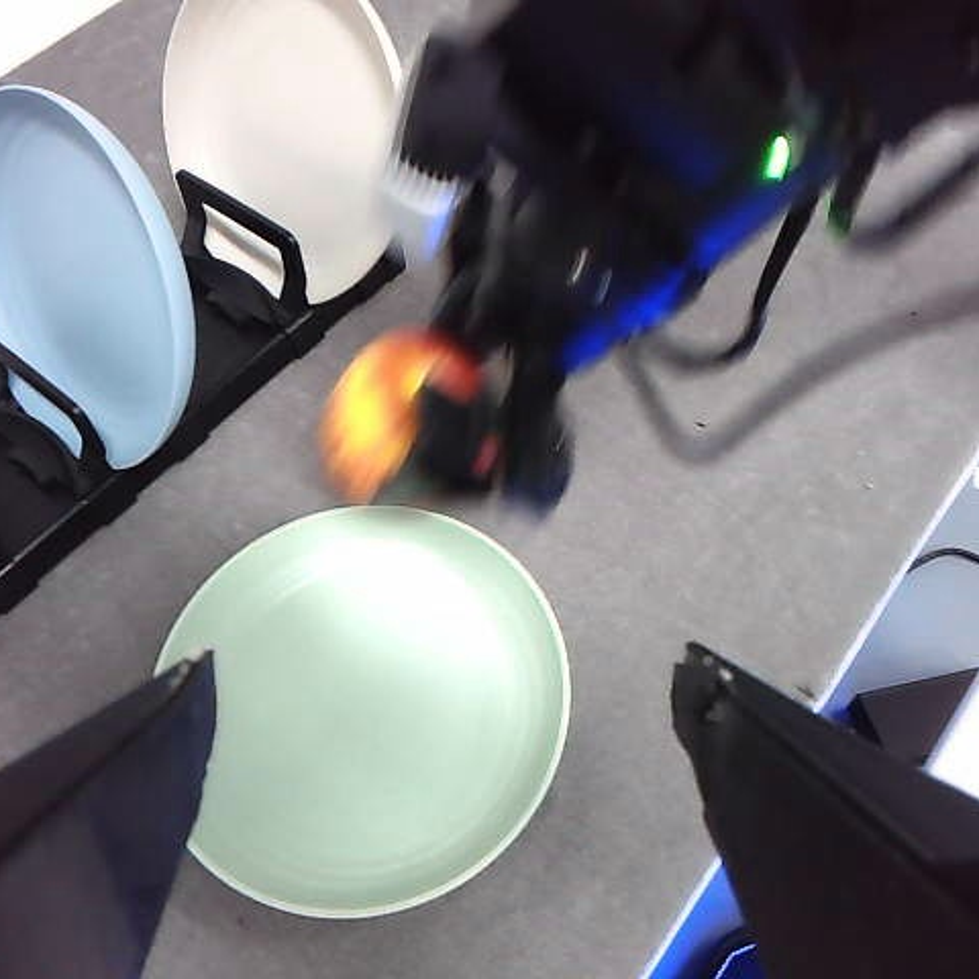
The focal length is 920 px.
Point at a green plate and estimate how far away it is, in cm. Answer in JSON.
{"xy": [370, 706], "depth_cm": 46.0}
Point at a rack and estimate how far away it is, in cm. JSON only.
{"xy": [5, 508], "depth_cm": 53.4}
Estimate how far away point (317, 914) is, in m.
0.402
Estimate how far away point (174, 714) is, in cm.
11.3
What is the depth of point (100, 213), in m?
0.484
